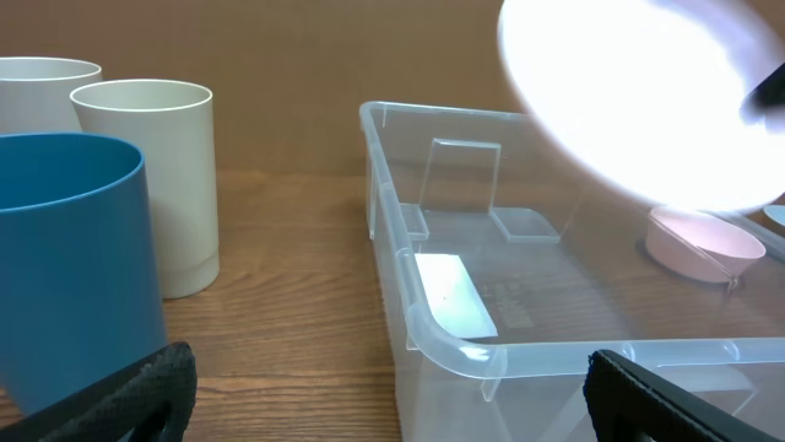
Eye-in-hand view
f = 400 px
gripper lateral delta to the blue cup (millimetres) = left 149
gripper lateral delta to the container at x=524, y=283 (millimetres) = right 135
fingertip approach offset of the blue cup (millimetres) = 82
the container at x=524, y=283 approach depth from the gripper tips (millimetres) = 272
